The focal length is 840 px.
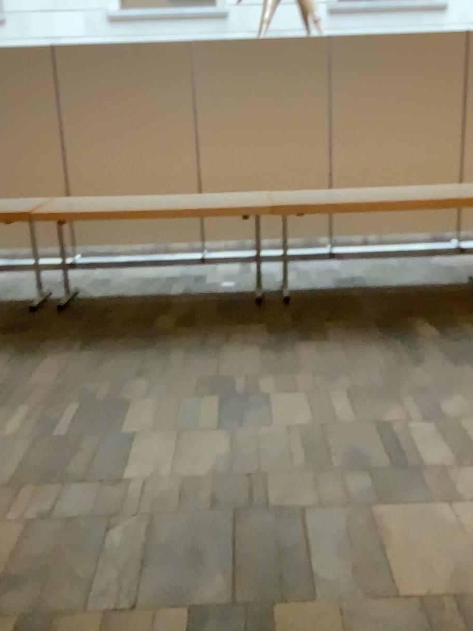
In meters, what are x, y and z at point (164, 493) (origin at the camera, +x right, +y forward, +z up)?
(-0.28, 3.30, -0.71)

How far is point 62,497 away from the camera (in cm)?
330

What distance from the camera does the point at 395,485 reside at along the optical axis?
328 centimetres

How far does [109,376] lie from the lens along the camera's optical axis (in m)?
4.76

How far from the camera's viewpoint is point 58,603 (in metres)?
2.60

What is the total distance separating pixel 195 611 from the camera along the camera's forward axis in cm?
253

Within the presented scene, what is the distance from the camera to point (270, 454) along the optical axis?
142 inches

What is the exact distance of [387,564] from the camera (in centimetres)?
273

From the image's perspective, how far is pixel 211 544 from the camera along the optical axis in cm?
290

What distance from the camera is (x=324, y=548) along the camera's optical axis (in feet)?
9.31
